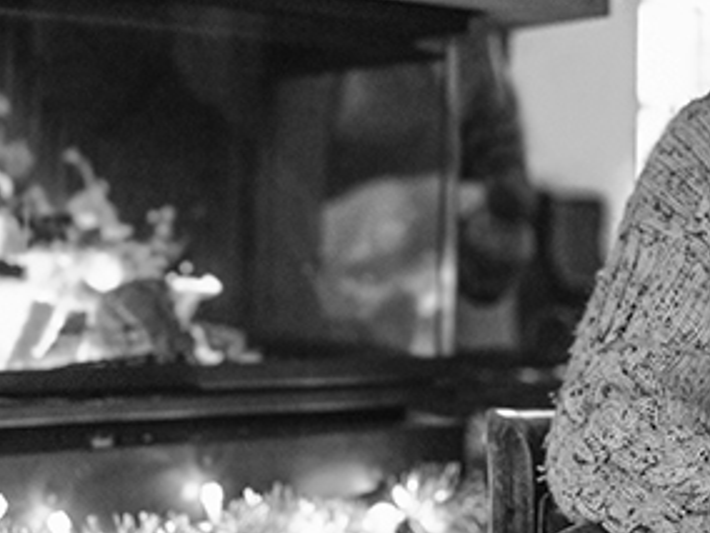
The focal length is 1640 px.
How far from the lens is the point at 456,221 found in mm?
2955

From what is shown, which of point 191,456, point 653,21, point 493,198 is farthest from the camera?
point 653,21

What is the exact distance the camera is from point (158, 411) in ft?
8.35

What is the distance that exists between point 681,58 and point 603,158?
25.6 inches

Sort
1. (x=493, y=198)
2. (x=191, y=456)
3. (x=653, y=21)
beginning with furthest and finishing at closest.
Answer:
(x=653, y=21), (x=493, y=198), (x=191, y=456)

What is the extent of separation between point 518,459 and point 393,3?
1.40 meters

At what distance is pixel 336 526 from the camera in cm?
250

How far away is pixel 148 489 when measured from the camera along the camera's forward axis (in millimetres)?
2491

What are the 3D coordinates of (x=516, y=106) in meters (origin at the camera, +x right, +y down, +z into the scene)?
(0.30, -0.29, 2.99)

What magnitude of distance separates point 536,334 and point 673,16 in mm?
1004

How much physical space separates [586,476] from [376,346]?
1.55m

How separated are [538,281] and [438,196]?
0.27 metres

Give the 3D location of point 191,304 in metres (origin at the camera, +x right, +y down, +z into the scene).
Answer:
(-0.27, 0.06, 2.70)

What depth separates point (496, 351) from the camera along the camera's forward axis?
300 centimetres

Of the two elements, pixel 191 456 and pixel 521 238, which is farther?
pixel 521 238

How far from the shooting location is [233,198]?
273 centimetres

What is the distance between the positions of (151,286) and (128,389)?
0.18 metres

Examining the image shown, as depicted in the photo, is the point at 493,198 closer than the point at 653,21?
Yes

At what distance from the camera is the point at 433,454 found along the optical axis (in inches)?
110

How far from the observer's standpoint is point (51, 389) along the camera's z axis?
2477 mm

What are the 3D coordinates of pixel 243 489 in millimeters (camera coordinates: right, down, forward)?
(-175, 352, 2595)

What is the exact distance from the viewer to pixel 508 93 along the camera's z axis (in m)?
2.98
